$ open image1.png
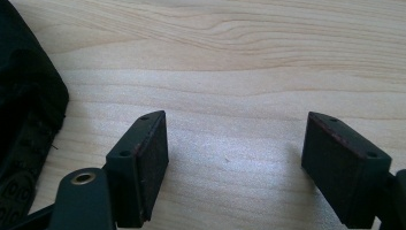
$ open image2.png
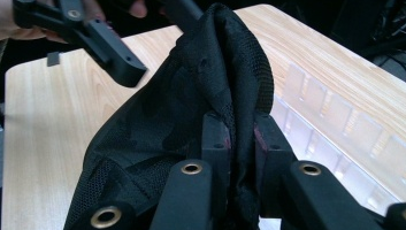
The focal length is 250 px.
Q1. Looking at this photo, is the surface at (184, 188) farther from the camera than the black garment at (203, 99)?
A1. No.

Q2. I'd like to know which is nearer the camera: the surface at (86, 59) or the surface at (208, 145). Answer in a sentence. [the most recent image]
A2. The surface at (208, 145) is the nearer one.

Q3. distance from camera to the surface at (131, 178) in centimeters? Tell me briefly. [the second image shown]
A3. Maybe 12.0 cm.

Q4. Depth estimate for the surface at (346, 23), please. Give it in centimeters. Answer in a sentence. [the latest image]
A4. I'd say 127.8 cm.

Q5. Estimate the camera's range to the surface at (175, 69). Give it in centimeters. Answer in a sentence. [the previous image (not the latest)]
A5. It's 13.9 cm away.

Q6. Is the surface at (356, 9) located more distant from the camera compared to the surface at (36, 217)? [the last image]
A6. Yes.

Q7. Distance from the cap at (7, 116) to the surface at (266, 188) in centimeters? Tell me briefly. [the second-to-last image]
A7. Around 10.5 cm, point to point.

